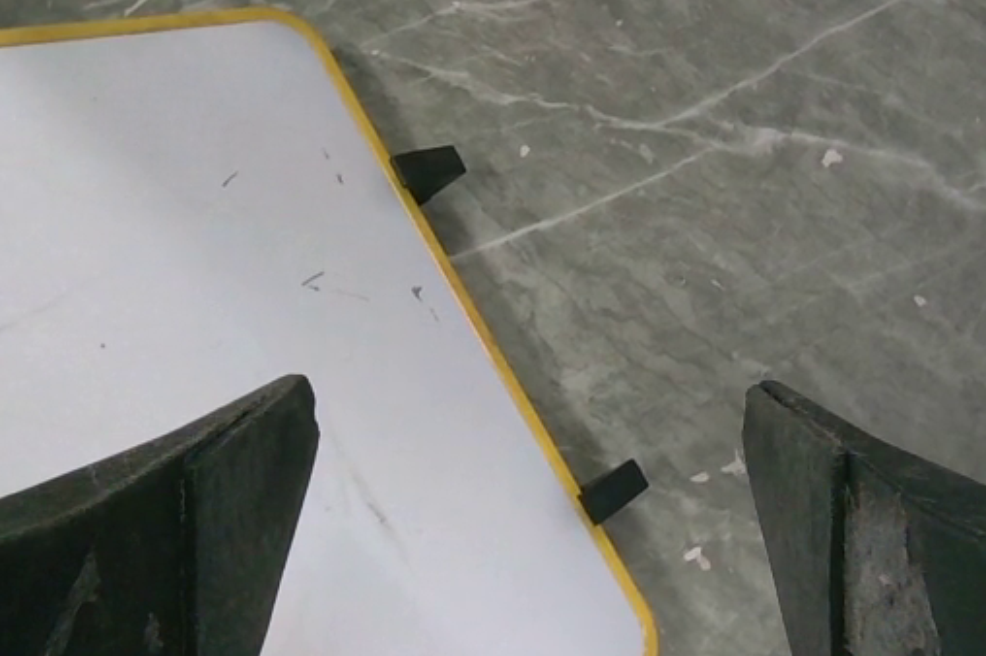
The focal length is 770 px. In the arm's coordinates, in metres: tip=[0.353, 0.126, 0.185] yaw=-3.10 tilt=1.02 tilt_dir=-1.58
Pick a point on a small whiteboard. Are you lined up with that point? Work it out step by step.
Small whiteboard: pixel (169, 224)
Spot straight below the gripper: (517, 396)
Offset right in the image ≈ -0.115 m
Offset up in the image ≈ 0.054 m
Image right, in the arm's axes = (cos(yaw), sin(yaw)) = (cos(-3.10), sin(-3.10)) = (-0.999, -0.042)
Image up, in the arm's axes = (-sin(yaw), cos(yaw)) = (0.042, -0.999)
Move = offset right × image right + offset up × image up = -0.115 × (-0.999, -0.042) + 0.054 × (0.042, -0.999) = (0.117, -0.049) m
Goal = tip + move = (0.353, 0.126) + (0.117, -0.049) = (0.470, 0.077) m
Length of the move = √(0.117² + (-0.049)²) = 0.127 m
Lined up (within 0.02 m)? 0.127 ≥ 0.02, so no
